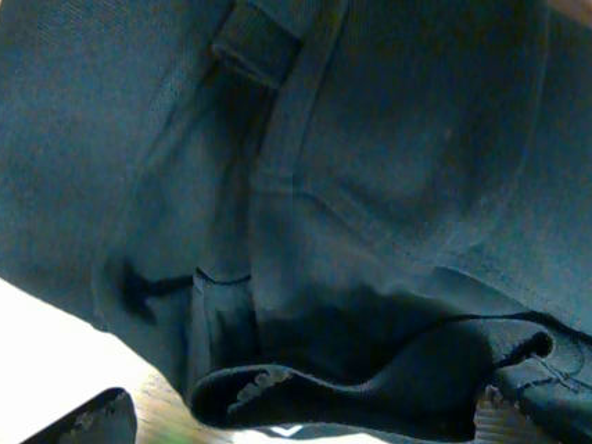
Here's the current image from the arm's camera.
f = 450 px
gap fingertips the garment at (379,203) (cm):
8.7
